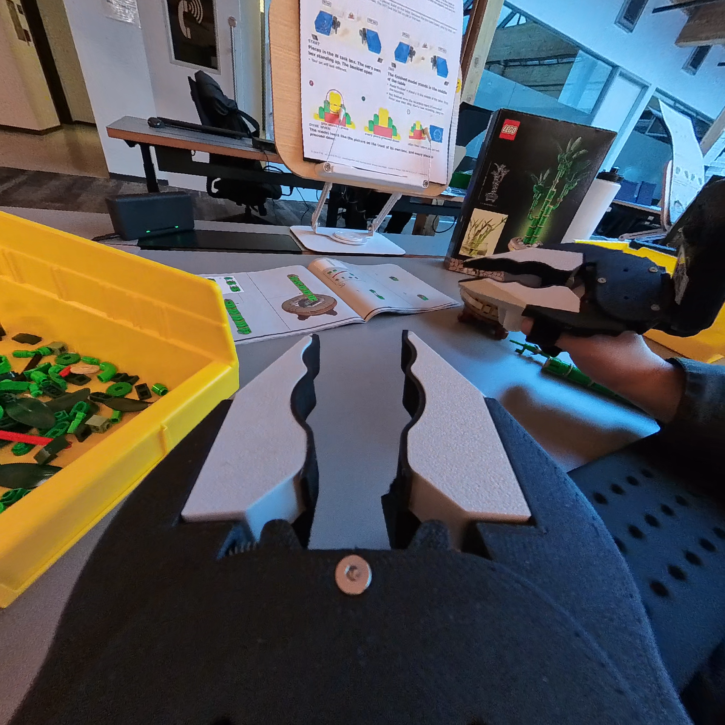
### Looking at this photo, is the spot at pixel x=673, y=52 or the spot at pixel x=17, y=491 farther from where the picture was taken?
the spot at pixel x=673, y=52

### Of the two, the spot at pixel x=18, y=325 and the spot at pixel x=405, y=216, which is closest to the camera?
the spot at pixel x=18, y=325

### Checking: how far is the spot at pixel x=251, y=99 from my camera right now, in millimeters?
3481 mm

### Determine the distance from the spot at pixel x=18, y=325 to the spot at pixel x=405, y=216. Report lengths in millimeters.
2580 mm

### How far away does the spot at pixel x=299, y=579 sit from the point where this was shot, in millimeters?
50 mm

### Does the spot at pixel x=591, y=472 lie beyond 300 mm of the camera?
no

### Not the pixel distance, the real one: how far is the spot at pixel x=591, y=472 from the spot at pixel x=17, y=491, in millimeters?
362 mm

